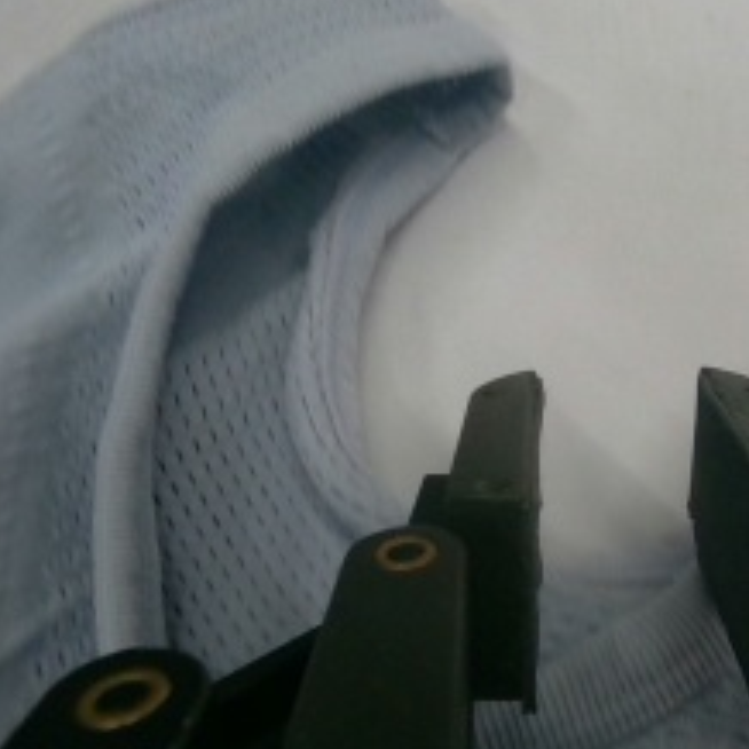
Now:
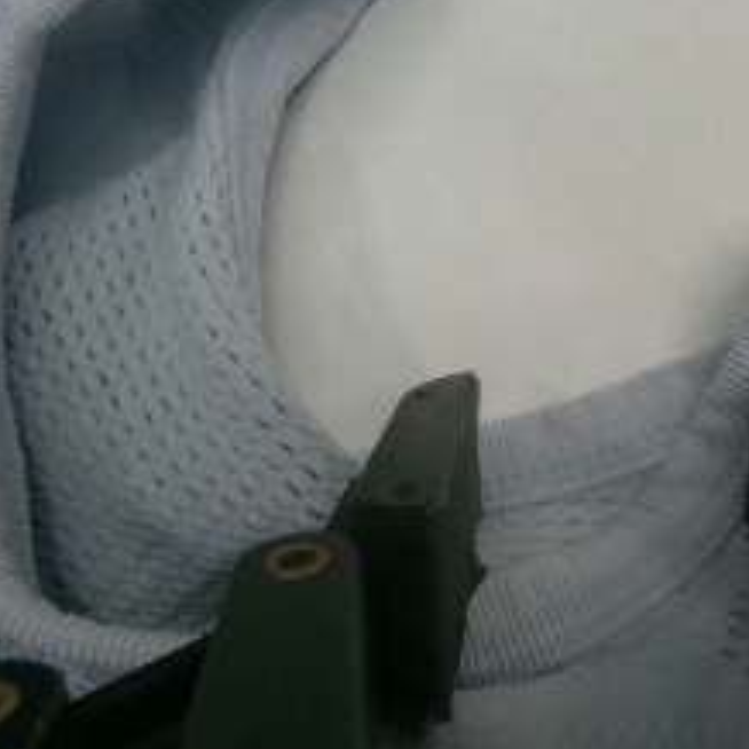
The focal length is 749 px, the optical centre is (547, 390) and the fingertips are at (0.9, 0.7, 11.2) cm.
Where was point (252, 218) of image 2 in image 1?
[350, 349]
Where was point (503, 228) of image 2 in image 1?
[580, 370]
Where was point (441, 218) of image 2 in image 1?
[523, 358]
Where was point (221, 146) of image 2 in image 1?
[326, 287]
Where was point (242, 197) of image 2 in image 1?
[341, 331]
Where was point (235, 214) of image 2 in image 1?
[343, 350]
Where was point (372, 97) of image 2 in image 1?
[463, 243]
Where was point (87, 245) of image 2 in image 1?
[225, 379]
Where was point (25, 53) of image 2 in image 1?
[195, 209]
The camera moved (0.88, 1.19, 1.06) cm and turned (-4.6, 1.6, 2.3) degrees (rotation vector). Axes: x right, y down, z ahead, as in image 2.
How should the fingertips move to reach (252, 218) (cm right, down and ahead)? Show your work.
In image 1: (350, 349)
Lens distortion: small
Without the rotation = (350, 349) rotated by (4.6, -1.6, -2.3) degrees = (323, 296)
Disparity in y = 296 - 218 = 78 px
Pixels from centre = 296 - 390 = -94 px
Depth = (focal length * move down - pixels from centre * move ahead) / disparity = (749 * 1.19 - (-94) * 1.06) / 78 = (891.31 - (-99.64)) / 78 = 990.95 / 78 = 12.7 cm
Right of the camera = (x - centre x) * depth / focal length = (252 - 547) * 12.7 / 749 = -5.0 cm
Down from the camera = (y - centre y) * depth / focal length = (218 - 390) * 12.7 / 749 = -2.9 cm
Offset = (right, down, depth) - fingertips = (-5.0, -2.9, 12.7) - (0.9, 0.7, 11.2) = (-5.9, -3.6, 1.5) cm
Between the fingers? no
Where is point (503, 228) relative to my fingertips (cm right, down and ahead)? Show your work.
In image 1: (580, 370)
Lens distortion: small
Without the rotation = (580, 370) rotated by (4.6, -1.6, -2.3) degrees = (557, 309)
Disparity in y = 309 - 228 = 81 px
Pixels from centre = 309 - 390 = -81 px
Depth = (focal length * move down - pixels from centre * move ahead) / disparity = (749 * 1.19 - (-81) * 1.06) / 81 = (891.31 - (-85.86)) / 81 = 977.17 / 81 = 12.1 cm
Right of the camera = (x - centre x) * depth / focal length = (503 - 547) * 12.1 / 749 = -0.7 cm
Down from the camera = (y - centre y) * depth / focal length = (228 - 390) * 12.1 / 749 = -2.6 cm
Offset = (right, down, depth) - fingertips = (-0.7, -2.6, 12.1) - (0.9, 0.7, 11.2) = (-1.6, -3.3, 0.9) cm
Between the fingers? no
